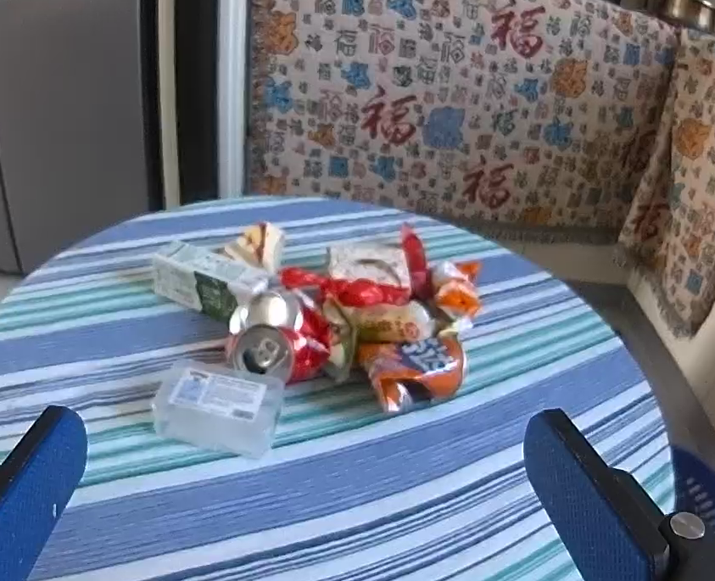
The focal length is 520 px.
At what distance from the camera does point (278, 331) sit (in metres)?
0.413

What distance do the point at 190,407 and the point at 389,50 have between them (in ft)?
2.800

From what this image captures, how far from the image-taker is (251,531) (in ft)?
1.135

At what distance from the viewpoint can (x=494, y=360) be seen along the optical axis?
0.530 metres

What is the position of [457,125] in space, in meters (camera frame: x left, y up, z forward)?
(-0.220, 0.349, 1.052)

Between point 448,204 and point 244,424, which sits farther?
point 448,204

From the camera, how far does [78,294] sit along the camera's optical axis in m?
0.515

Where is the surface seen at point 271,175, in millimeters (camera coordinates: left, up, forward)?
(196, 265, 1152)

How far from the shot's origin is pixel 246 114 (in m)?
1.065

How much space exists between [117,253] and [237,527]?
0.387 m

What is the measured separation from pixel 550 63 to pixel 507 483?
88.5cm

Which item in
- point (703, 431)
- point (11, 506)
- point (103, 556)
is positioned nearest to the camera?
point (11, 506)

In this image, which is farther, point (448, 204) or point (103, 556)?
point (448, 204)

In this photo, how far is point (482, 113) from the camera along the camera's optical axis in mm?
1032

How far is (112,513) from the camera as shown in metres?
0.331

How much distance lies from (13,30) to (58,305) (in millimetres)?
895

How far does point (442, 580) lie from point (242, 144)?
98.0 centimetres

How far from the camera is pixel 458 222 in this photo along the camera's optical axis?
119.6cm

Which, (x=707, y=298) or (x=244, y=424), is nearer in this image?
(x=244, y=424)

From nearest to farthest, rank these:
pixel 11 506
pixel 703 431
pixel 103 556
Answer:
pixel 11 506
pixel 103 556
pixel 703 431

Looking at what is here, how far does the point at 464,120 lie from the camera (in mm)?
1044

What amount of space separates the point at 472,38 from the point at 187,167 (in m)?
0.692

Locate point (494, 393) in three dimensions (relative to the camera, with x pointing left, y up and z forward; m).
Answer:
(-0.136, -0.102, 0.491)
